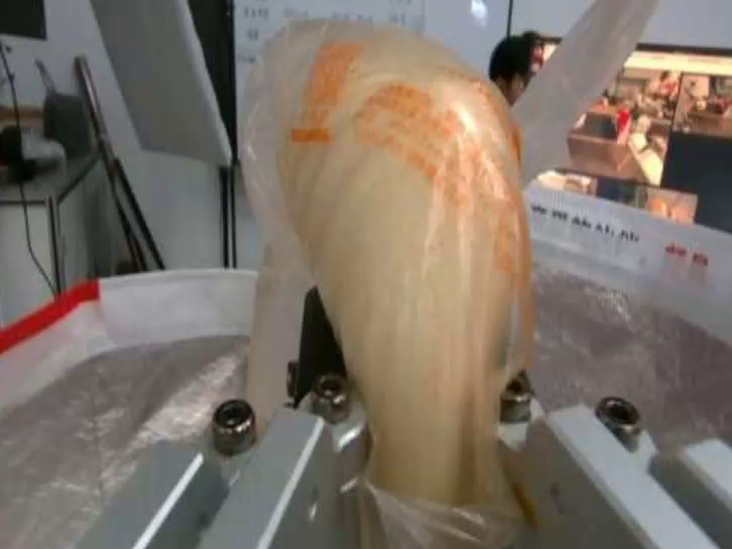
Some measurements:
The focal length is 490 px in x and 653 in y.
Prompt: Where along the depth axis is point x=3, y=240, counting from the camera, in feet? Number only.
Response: 5

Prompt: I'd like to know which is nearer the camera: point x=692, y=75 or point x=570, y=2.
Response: point x=692, y=75

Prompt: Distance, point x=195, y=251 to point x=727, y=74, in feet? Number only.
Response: 8

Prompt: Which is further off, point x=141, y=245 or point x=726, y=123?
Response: point x=141, y=245

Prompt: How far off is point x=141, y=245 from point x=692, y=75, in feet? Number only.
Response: 8

